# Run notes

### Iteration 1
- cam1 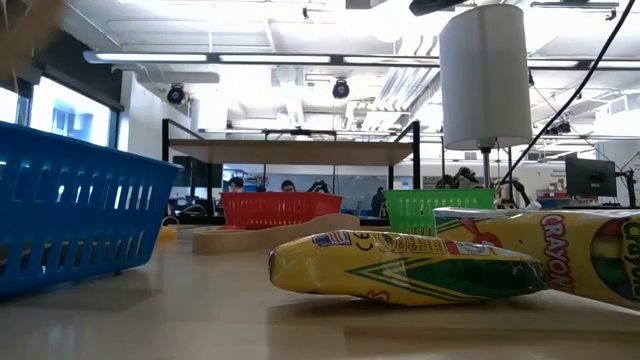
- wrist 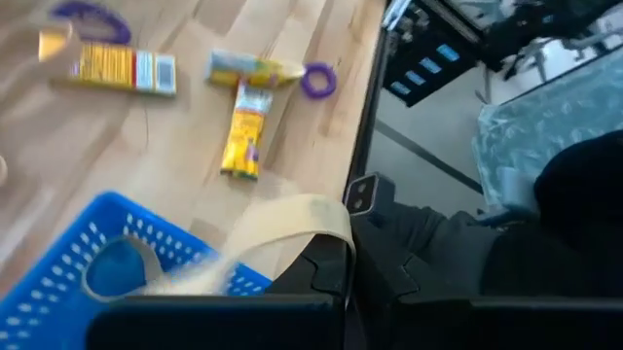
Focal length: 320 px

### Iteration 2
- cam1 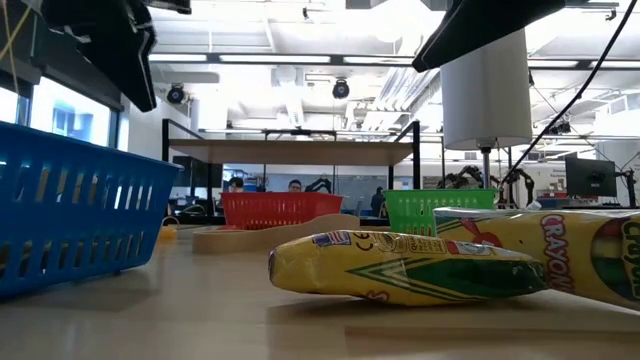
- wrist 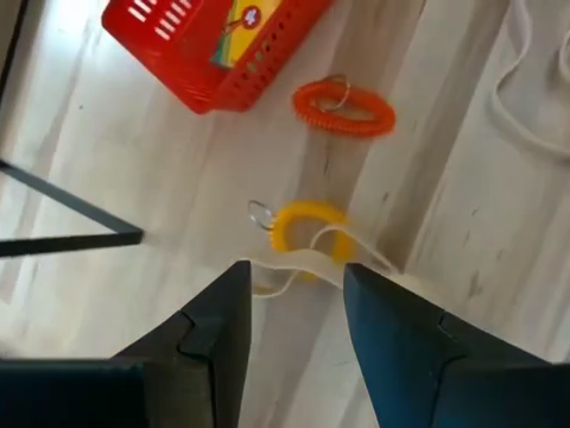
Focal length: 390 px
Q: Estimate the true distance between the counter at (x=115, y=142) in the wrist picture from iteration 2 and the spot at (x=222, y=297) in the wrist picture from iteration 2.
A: 0.280 metres
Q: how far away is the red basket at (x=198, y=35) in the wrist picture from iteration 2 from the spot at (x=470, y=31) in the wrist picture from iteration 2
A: 0.184 metres
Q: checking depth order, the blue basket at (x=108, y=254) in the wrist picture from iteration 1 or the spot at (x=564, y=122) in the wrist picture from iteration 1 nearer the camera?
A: the blue basket at (x=108, y=254) in the wrist picture from iteration 1
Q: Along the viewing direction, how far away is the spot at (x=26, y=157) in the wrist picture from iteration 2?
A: 0.353 metres
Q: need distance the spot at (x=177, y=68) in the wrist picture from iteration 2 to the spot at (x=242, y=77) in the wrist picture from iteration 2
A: 0.067 metres
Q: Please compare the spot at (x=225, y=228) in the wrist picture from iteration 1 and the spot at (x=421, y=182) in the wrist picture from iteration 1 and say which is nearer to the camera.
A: the spot at (x=225, y=228) in the wrist picture from iteration 1
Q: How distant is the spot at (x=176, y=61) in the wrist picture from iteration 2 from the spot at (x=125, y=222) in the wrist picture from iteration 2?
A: 0.133 metres
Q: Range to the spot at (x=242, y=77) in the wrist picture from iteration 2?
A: 0.230 metres
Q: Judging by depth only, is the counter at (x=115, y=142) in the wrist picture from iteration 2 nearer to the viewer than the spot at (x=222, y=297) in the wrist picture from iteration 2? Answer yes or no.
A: no
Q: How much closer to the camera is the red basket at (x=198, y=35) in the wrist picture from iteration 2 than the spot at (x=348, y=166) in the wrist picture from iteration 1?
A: 0.080 metres
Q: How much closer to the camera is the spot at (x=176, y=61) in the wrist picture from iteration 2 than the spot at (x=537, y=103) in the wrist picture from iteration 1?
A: 1.630 metres
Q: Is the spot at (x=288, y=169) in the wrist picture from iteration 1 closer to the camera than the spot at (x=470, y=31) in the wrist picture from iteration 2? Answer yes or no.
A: no
